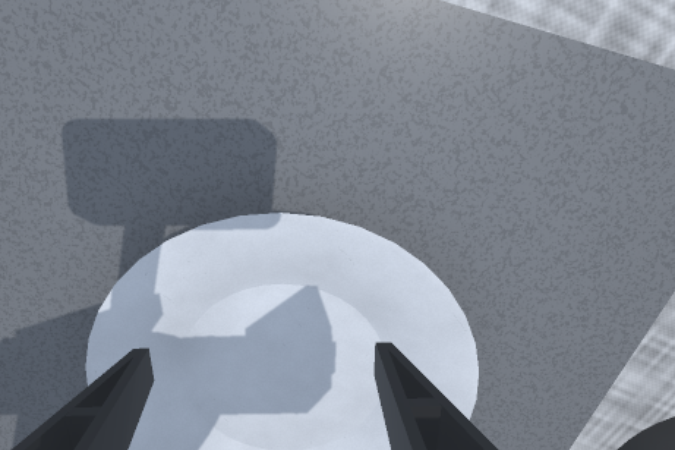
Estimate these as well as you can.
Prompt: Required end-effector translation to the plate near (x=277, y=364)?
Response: 0.0 inches to the right, 2.1 inches down and 3.0 inches forward, gripper frame.

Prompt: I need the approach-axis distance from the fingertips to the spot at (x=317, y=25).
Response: The spot at (x=317, y=25) is 2.9 inches ahead.

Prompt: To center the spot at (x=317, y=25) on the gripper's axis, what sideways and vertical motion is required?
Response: It needs 0.7 inches to the right and 3.3 inches up.

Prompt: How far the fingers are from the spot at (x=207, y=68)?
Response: That's about 4.2 inches.

